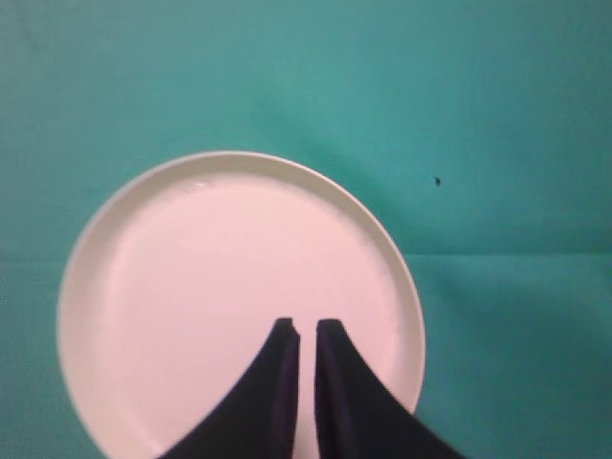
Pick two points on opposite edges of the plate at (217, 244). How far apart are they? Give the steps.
Physical size ≈ 19.1 cm
Edges: (58, 305), (419, 305)
Size in the image = 419 - 58 = 361 px
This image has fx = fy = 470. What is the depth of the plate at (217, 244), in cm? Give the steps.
Depth = focal length × physical size / size in the image = 470 × 19.1 / 361 = 24.9 cm
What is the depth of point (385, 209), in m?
0.25
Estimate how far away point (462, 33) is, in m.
0.24
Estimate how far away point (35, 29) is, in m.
0.26
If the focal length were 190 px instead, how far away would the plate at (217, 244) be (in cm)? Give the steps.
Depth = focal length × physical size / size in the image = 190 × 19.1 / 361 = 10.1 cm
